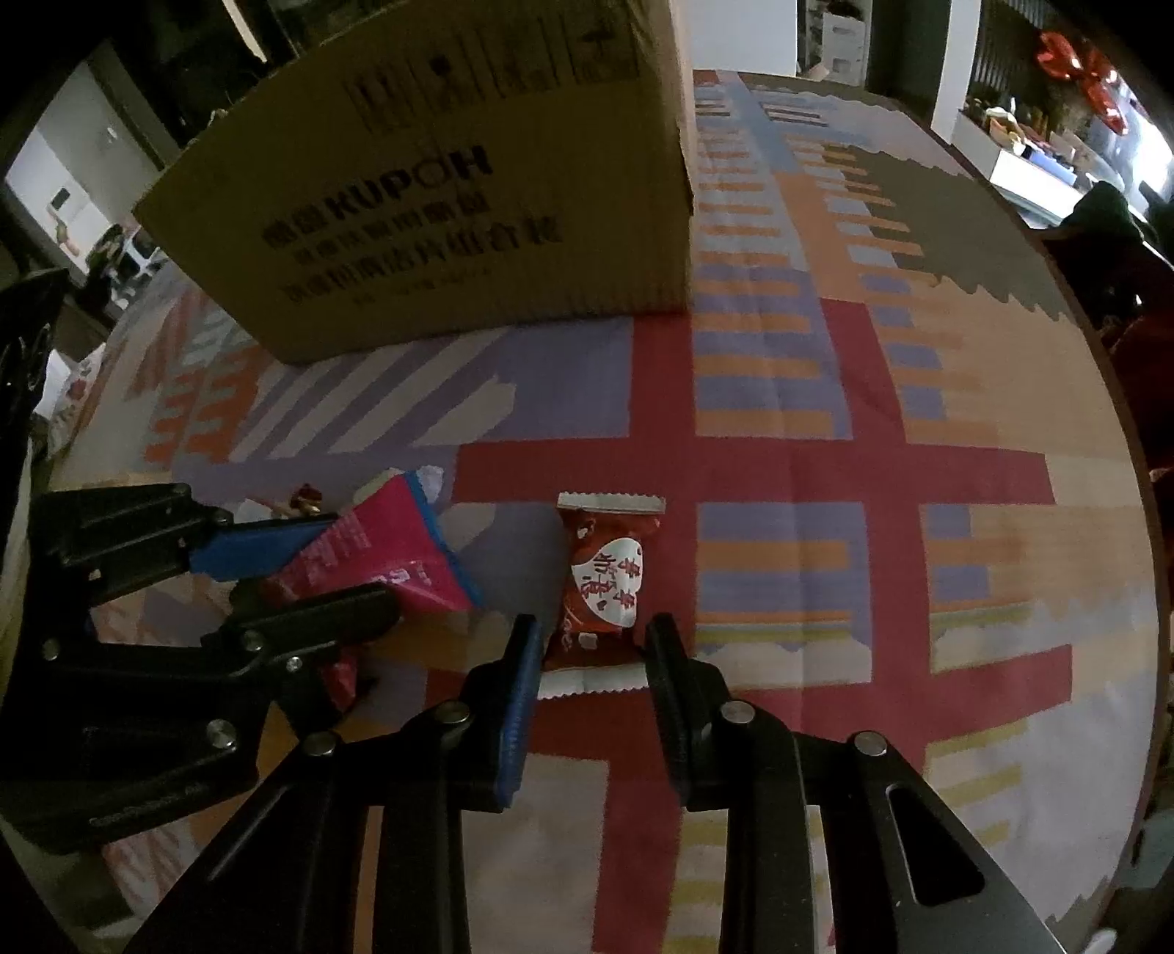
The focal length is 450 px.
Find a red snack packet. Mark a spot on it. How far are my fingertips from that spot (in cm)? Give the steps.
Where the fingertips would meet: at (597, 630), depth ~ 12.9 cm
Red snack packet: at (609, 528), depth ~ 13.8 cm
Forward = object depth - fingertip depth = 13.8 - 12.9 = 0.9 cm
Right of the fingertips ~ 0.4 cm
Down from the fingertips ~ -3.0 cm
Distance = sqrt(forward**2 + right**2 + down**2) = sqrt(0.9**2 + 0.4**2 + (-3.0)**2) = 3.2 cm
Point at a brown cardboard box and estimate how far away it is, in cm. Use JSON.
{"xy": [458, 164], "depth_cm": 10.8}
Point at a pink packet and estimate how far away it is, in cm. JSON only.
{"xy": [389, 538], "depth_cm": 13.2}
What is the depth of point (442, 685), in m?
0.146
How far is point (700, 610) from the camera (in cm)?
14.1
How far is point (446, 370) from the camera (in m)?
0.194
